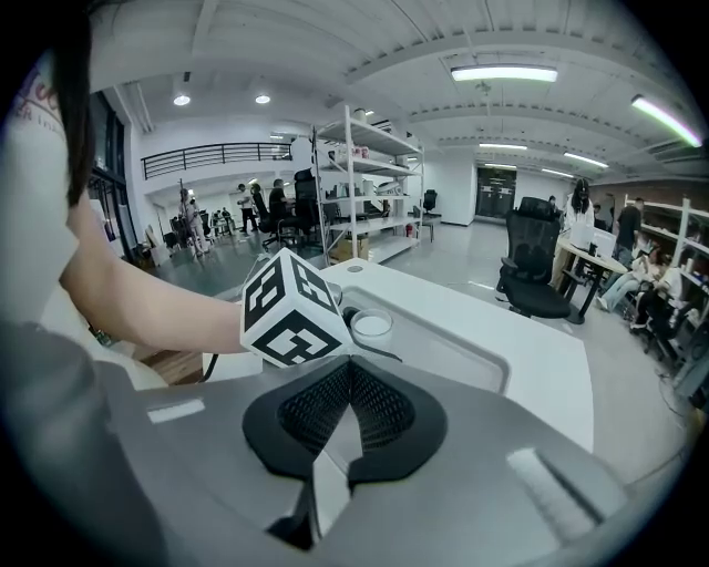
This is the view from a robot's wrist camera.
Has the surface at [487, 267] got more than 80cm of space between it and the camera?

yep

Which is farther away in this picture, the surface at [362, 126] or the surface at [329, 347]?

surface at [362, 126]

From the camera's point of view, how much farther is the surface at [478, 363] than the surface at [284, 276]? I need it in centimeters.

5.9

Does the surface at [428, 189] lie beyond 900cm of the camera?

nope

Would you say the surface at [451, 222] sits under 300cm away from the camera?

nope

Please estimate how far the surface at [487, 267] lies from the surface at [362, 126]. I need it in centimeters.

211.1

Estimate how far the surface at [451, 222] lies from the surface at [284, 276] in the physical scene. I need it in centimeters.

518.7

